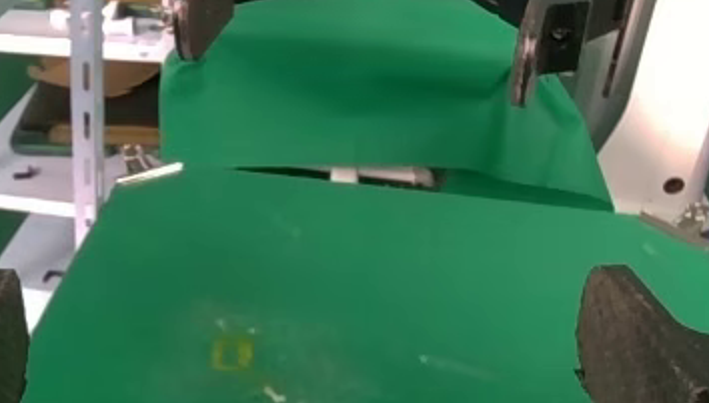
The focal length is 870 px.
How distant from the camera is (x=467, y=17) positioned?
1.446 meters

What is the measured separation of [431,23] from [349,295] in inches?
29.45

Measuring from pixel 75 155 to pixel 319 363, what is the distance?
0.333 meters

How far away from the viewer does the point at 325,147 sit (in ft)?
4.789

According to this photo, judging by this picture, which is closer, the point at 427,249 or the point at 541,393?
the point at 541,393

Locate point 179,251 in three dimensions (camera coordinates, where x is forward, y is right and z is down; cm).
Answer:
(79.6, -16.4, 4.7)

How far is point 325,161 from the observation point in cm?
147.5

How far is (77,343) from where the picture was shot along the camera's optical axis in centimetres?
67.1

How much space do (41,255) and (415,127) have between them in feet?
3.232

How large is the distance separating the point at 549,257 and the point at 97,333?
1.427 ft

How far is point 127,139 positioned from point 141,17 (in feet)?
0.996

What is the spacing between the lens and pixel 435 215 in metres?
0.907

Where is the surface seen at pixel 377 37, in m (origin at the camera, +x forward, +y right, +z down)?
(1.361, 0.030, -0.250)

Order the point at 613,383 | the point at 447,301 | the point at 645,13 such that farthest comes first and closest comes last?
the point at 645,13
the point at 447,301
the point at 613,383

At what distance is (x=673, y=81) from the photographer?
1920 millimetres

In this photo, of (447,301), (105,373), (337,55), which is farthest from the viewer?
(337,55)

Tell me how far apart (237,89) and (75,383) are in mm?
833

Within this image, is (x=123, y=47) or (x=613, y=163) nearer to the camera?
(x=123, y=47)

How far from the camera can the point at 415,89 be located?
140.5 centimetres

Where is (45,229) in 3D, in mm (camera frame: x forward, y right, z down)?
(2028, -748, 67)

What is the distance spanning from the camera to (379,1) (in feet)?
4.823

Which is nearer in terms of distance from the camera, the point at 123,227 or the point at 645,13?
the point at 123,227

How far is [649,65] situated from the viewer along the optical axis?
190.9 centimetres
